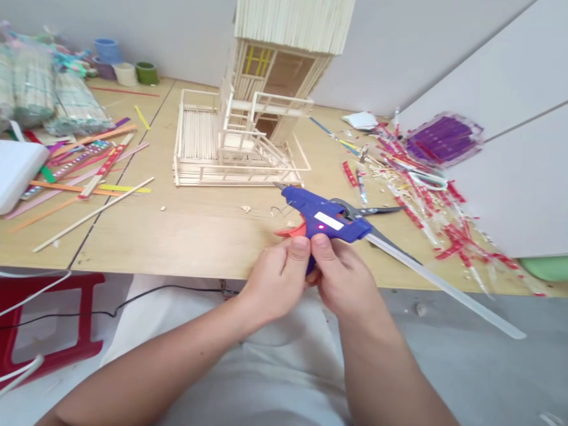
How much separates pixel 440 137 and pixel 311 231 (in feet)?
1.871

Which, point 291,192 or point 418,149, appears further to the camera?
point 418,149

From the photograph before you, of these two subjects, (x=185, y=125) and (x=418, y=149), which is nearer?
(x=185, y=125)

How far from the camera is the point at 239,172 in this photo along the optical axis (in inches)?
14.32

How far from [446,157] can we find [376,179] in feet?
0.641

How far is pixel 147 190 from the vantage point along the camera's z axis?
0.923 ft

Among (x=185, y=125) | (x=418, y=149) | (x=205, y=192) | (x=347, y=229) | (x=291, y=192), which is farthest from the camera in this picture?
(x=418, y=149)

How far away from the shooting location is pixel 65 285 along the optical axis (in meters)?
0.530

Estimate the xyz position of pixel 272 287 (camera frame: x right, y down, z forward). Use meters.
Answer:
(-0.012, 0.091, 0.193)

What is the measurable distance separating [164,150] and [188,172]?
81mm

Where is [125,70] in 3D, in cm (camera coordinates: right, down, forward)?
(-34.4, -41.9, 37.0)

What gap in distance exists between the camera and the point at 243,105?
319 millimetres

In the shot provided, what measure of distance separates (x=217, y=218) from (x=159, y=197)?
4.00 inches

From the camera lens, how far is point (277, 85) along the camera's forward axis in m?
0.401

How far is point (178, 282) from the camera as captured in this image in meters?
0.346

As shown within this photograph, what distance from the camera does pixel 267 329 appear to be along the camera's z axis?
1.248 ft

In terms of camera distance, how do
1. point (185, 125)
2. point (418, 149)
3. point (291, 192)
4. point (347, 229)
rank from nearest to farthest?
point (347, 229), point (291, 192), point (185, 125), point (418, 149)

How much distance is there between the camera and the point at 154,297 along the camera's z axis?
1.023ft

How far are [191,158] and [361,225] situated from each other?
31.2 cm

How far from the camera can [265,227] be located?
0.328 m

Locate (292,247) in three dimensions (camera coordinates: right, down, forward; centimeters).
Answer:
(0.7, 4.4, 20.4)

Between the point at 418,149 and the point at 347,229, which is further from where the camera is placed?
the point at 418,149

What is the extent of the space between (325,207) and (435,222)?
1.223 ft
